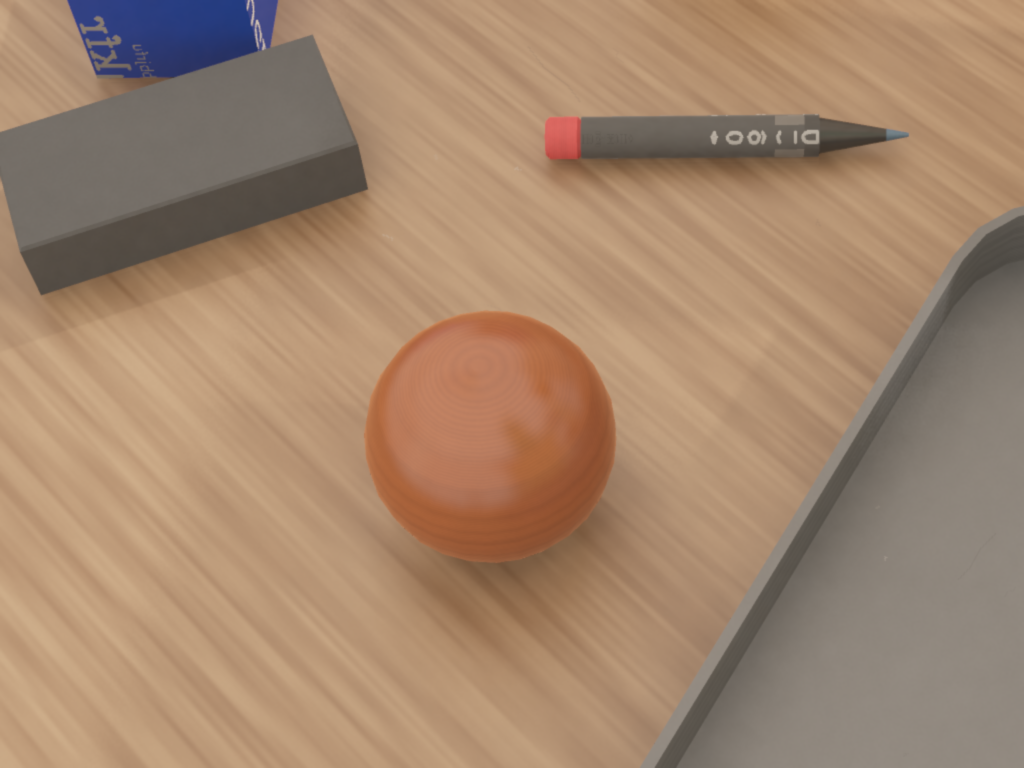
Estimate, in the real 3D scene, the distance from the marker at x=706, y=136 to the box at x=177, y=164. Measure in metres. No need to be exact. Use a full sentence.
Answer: Measured point to point, the marker at x=706, y=136 and the box at x=177, y=164 are 0.14 metres apart.
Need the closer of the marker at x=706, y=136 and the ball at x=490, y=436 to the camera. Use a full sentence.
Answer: The marker at x=706, y=136 and the ball at x=490, y=436 differ in depth, and the closer of them is the ball.
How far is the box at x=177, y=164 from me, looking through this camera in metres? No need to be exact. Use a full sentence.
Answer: The estimated depth of the box at x=177, y=164 from the camera is 0.48 metres.
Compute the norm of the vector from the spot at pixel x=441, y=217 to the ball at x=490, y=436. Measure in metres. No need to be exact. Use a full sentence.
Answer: The spot at pixel x=441, y=217 and the ball at x=490, y=436 sit about 0.12 metres from each other.
